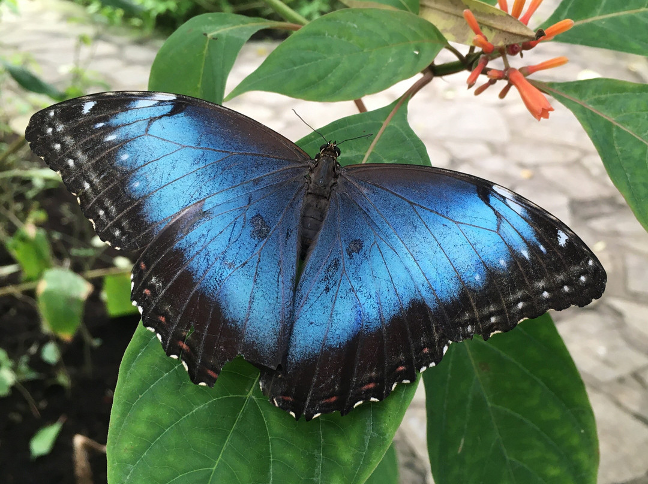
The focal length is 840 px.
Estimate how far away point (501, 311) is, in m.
0.195
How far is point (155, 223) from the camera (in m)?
0.208
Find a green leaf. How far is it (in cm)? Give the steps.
Position in the image: (347, 55)
Edges: (227, 97), (438, 33)
Size in the image = sqrt((438 - 227)**2 + (97 - 33)**2) = 220 px
Physical size ~ 5.2 cm
Distance = focal length * physical size / size in the image = 840 * 5.2 / 220 = 19.9 cm
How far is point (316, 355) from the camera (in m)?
0.200
